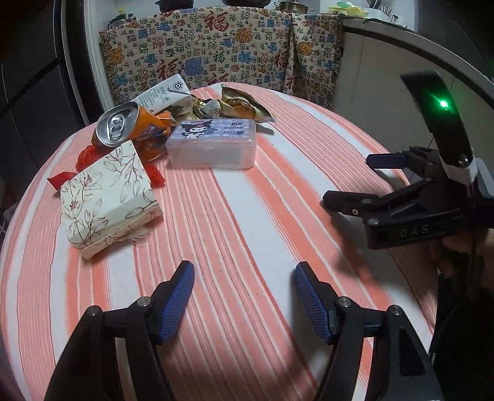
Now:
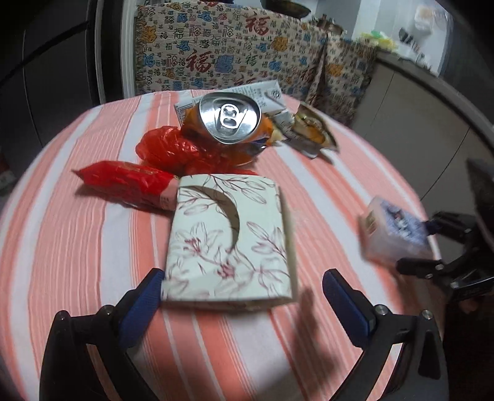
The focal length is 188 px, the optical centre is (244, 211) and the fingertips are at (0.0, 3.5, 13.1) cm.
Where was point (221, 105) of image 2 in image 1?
[112, 118]
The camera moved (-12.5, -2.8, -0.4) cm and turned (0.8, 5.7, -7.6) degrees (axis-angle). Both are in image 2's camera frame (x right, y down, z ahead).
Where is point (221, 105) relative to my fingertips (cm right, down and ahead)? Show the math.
In image 1: (112, 118)
Lens distortion: too large to triangulate
Estimated depth ~ 13.1 cm
Right of the camera ~ -1.8 cm
Down from the camera ~ -8.4 cm
From the fingertips = (right, down, depth) - fingertips = (-1.8, -8.4, 13.1) - (0.0, 3.5, 13.1) = (-1.8, -11.9, 0.0) cm
Between the fingers? no
